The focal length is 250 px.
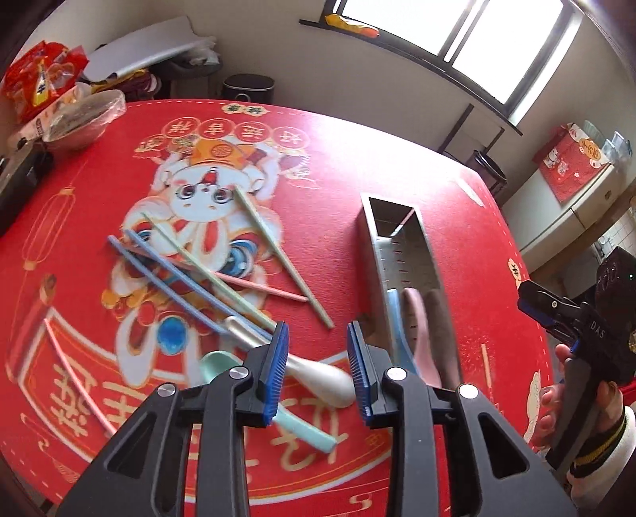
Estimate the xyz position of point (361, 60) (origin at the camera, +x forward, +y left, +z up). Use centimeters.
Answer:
(85.2, -21.6, 97.5)

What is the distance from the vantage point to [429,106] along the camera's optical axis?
3.434 ft

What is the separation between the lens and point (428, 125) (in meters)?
1.156

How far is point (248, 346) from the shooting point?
0.216 metres

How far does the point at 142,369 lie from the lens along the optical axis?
0.176 metres

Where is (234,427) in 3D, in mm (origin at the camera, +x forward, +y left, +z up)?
(54, 22, -45)

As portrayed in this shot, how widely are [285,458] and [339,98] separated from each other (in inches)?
53.24

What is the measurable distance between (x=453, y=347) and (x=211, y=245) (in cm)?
30.3

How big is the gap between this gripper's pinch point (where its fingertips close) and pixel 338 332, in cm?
13.2

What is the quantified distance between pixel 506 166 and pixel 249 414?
82.76 inches

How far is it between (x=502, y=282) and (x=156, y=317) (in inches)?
22.35

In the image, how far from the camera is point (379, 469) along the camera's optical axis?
0.184m

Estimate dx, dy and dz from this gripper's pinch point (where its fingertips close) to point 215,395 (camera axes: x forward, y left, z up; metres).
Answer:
(-0.066, 0.031, -0.006)

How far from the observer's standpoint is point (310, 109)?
109.0cm

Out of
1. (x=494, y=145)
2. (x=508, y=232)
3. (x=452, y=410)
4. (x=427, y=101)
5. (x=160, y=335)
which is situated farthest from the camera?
(x=494, y=145)

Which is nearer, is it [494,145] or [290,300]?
[290,300]

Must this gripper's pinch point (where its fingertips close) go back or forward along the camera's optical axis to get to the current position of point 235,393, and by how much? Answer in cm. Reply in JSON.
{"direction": "back", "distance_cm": 6.2}

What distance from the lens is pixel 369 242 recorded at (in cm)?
30.0

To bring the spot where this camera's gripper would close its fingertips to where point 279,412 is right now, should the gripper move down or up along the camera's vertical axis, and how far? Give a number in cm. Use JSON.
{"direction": "down", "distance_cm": 9.3}

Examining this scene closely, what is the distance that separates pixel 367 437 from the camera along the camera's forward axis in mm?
202

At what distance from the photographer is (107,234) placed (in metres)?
0.226

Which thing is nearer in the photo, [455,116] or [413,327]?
[413,327]

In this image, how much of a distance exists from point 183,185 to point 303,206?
0.574 feet

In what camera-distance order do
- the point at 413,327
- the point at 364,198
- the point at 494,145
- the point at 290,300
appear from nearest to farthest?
the point at 290,300 < the point at 413,327 < the point at 364,198 < the point at 494,145

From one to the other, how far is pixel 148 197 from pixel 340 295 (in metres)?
0.288

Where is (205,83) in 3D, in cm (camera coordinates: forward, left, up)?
(83.3, 52.2, 85.5)

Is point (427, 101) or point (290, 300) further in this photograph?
point (427, 101)
